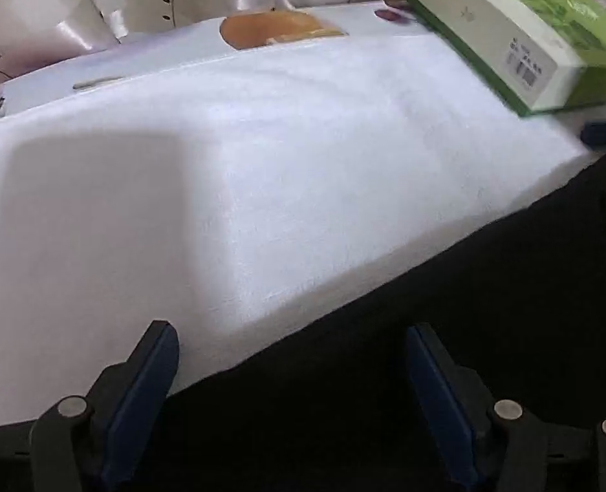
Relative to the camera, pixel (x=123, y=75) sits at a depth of 6.7 in.
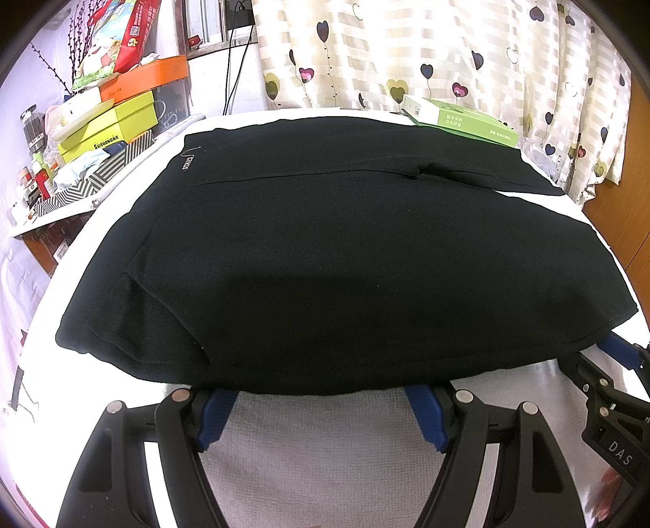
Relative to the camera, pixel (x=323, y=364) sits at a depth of 3.9 in.
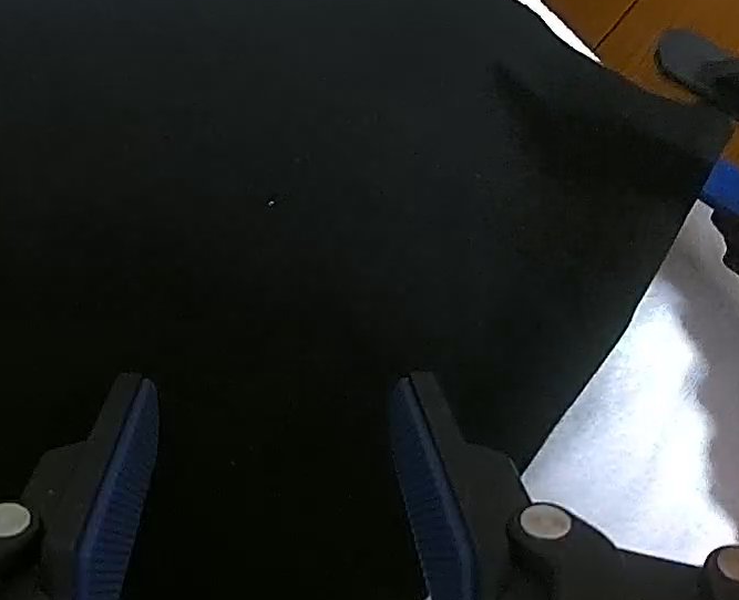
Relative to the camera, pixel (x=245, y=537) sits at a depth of 4.9 in.
